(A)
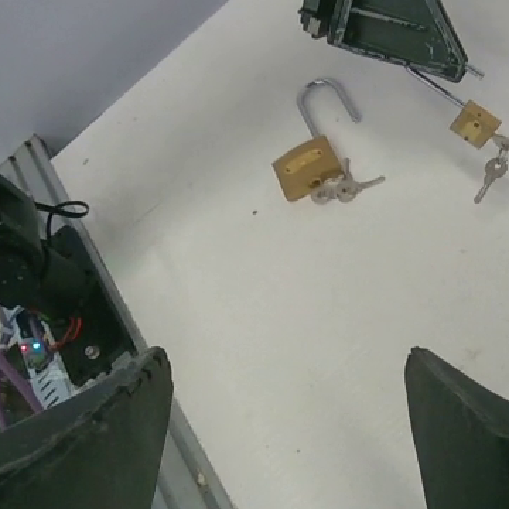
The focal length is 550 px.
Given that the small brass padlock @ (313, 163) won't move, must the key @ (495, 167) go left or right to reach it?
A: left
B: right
A

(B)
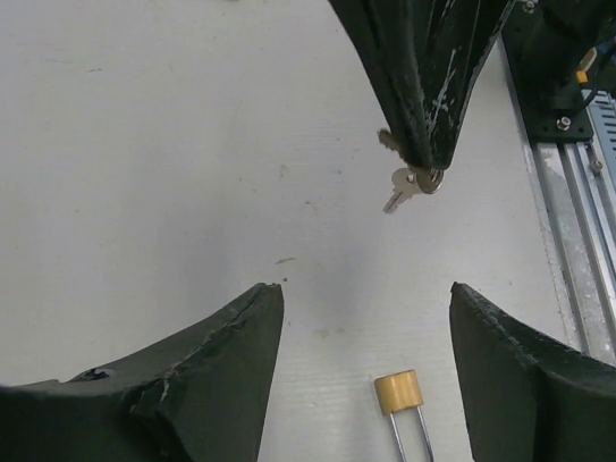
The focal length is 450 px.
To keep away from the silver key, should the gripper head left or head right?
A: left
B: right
A

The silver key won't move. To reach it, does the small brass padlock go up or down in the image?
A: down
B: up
B

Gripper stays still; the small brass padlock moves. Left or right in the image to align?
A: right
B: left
B

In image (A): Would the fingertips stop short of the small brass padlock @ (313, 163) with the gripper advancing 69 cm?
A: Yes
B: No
B

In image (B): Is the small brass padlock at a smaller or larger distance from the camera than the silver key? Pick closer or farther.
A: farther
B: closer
A

